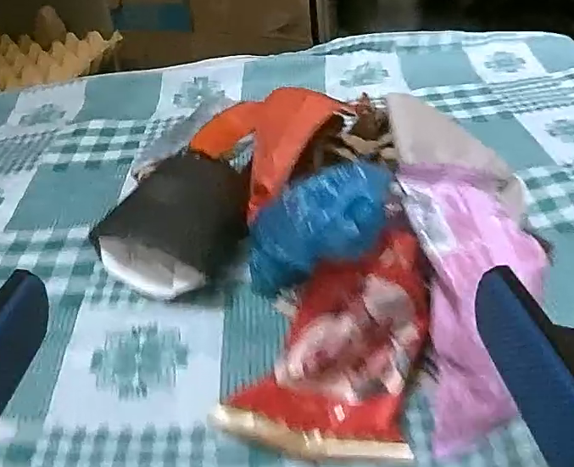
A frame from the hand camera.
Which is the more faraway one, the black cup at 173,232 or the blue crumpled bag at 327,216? Looks like the black cup.
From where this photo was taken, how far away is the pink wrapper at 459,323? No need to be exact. That's 188 millimeters.
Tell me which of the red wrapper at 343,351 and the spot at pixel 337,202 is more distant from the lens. It's the red wrapper at 343,351.
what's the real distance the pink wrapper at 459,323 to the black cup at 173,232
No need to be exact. The distance is about 141 millimeters.
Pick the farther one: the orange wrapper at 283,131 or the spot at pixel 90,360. The orange wrapper at 283,131 is deeper.
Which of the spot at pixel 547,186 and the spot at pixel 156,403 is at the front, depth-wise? Closer: the spot at pixel 156,403
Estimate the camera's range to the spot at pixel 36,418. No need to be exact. Somewhere near 213 millimeters.
